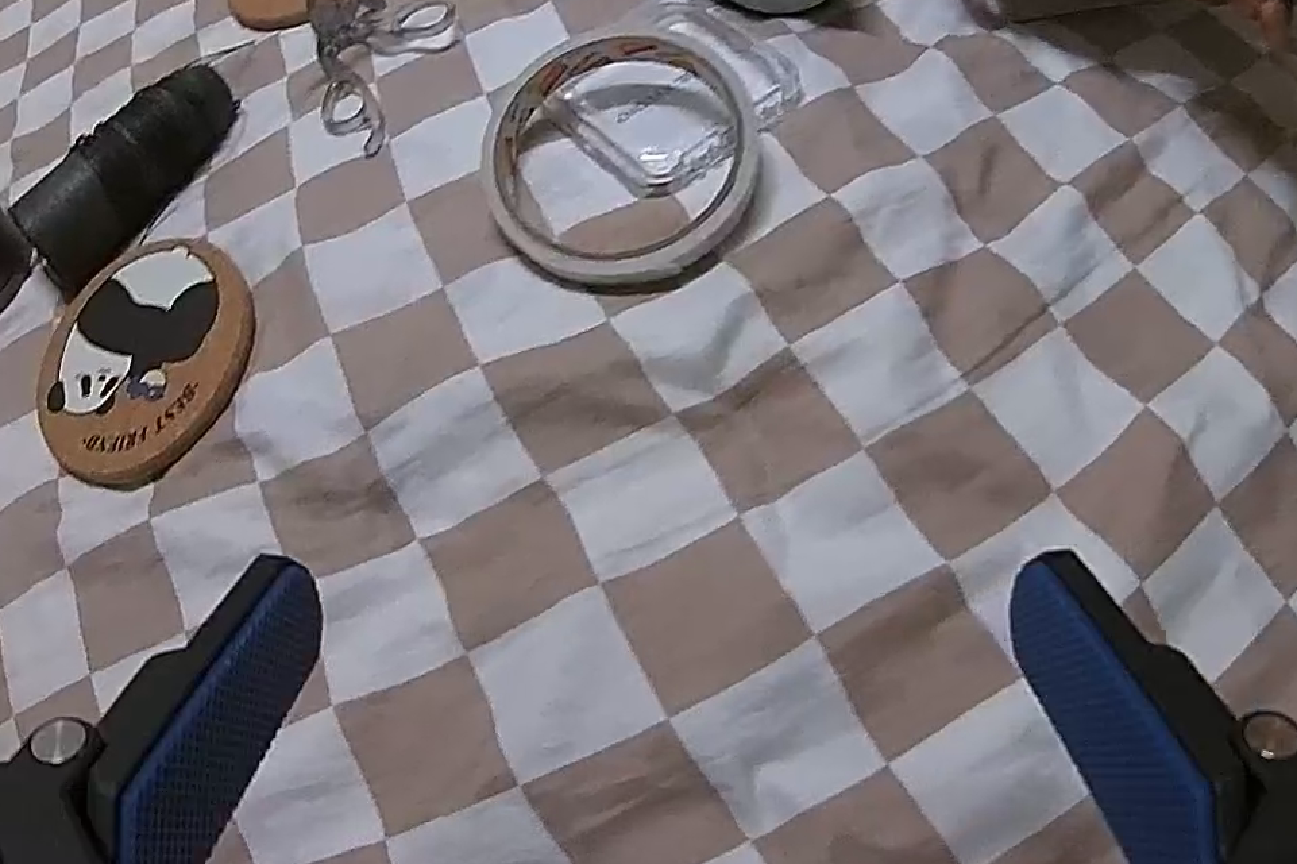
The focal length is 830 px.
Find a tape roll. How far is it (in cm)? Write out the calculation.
Position in the image: (672, 255)
Edge pixels: (482, 165), (760, 155)
Span in the image = sqrt((760 - 482)^2 + (165 - 155)^2) = 278 px
True span ≈ 9.0 cm
Depth = focal length * true span / span in the image = 830 * 9.0 / 278 = 26.9 cm
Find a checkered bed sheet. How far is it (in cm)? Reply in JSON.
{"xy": [666, 809], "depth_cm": 17.2}
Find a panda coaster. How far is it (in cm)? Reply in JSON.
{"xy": [147, 353], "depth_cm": 24.6}
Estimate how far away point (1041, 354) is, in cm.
22.5
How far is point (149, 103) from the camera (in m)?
0.279
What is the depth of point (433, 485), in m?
0.222
